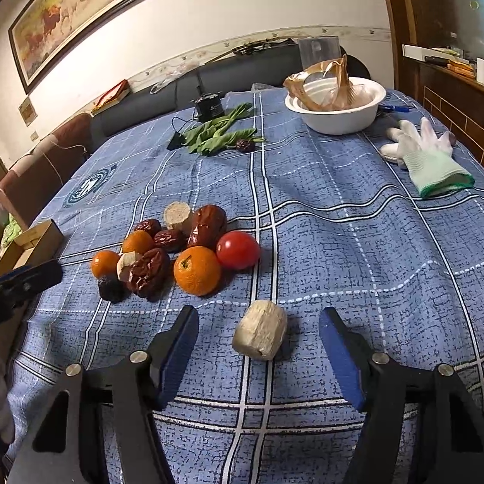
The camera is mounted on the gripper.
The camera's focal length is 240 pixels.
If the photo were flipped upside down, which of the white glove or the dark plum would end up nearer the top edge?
the dark plum
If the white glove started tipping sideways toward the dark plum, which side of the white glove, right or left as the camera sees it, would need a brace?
left
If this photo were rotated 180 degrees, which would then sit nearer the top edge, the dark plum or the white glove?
the dark plum
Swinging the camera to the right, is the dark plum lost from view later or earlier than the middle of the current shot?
earlier
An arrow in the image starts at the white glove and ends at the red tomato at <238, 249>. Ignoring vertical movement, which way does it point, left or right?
left
